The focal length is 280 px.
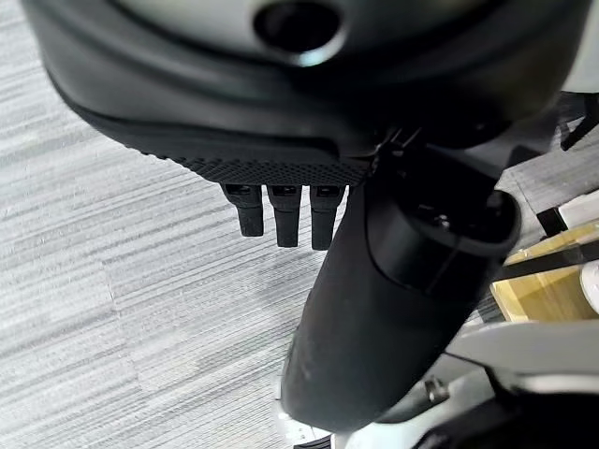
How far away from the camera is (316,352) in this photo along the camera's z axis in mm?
78

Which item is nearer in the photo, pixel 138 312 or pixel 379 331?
pixel 379 331

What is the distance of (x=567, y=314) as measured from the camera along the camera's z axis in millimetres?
498

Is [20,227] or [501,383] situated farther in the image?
[20,227]

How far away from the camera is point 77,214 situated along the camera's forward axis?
53.9cm

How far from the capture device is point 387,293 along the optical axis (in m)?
0.060

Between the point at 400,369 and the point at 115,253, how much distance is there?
602mm

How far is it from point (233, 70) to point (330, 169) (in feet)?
0.094

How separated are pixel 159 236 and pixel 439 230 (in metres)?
0.582

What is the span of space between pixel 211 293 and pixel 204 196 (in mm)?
189

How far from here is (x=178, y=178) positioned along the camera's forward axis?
0.568m

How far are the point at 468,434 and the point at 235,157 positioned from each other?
10.5 centimetres

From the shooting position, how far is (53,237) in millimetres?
528

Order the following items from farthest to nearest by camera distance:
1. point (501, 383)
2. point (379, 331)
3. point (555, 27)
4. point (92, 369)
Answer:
point (92, 369), point (501, 383), point (379, 331), point (555, 27)

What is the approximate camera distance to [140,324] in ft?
1.681

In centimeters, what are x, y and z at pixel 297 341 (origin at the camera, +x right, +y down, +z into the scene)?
(-0.5, 3.3, 8.9)

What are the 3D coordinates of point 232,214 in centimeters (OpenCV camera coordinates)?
(-15.7, -3.9, 56.2)

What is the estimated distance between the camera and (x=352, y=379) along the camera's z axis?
7.5cm

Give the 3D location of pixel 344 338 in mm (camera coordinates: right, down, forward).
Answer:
(8, 26, 70)

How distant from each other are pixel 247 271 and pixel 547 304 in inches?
21.37

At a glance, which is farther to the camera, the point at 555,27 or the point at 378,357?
the point at 378,357

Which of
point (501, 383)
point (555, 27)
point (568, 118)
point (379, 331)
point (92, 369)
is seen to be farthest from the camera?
point (568, 118)

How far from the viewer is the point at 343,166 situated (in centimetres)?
6.5
